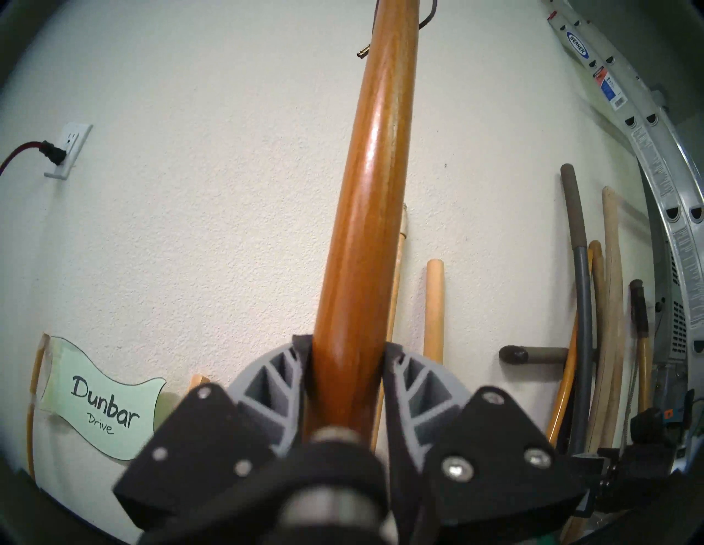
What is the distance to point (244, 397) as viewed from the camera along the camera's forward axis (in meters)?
0.080

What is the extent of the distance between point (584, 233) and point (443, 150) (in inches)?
14.51

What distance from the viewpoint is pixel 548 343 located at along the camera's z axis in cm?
53.3

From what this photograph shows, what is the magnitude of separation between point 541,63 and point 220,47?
37.45 inches

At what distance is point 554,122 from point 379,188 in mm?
882

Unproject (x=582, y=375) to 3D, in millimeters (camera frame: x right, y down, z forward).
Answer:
(444, 199, 437)

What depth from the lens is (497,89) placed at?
0.615m

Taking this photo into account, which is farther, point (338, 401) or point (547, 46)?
point (547, 46)

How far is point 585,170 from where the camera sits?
2.159ft

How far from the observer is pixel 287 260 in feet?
1.410

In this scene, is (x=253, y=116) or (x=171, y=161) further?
(x=253, y=116)

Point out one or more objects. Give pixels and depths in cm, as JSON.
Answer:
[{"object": "dark red-brown stick", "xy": [365, 191], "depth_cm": 11.1}]

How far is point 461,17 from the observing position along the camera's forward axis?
0.644 metres

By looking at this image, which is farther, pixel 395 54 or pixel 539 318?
pixel 539 318

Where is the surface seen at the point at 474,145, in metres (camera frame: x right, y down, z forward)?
(0.276, -0.278, 0.562)

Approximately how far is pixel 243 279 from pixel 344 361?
1.126 ft

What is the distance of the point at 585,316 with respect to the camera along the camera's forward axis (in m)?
0.470

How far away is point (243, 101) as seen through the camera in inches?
17.82
